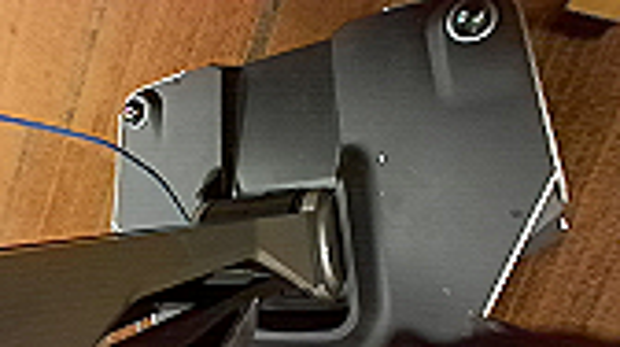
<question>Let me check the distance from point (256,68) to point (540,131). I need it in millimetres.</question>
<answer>420 mm</answer>
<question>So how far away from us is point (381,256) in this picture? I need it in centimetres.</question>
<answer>39.1 cm</answer>
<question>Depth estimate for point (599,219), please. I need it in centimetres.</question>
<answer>54.1 cm</answer>
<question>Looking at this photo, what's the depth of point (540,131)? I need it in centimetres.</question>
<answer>36.7 cm</answer>
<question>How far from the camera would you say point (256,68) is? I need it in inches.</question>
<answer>22.4 in</answer>
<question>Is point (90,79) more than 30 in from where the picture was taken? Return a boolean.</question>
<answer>true</answer>
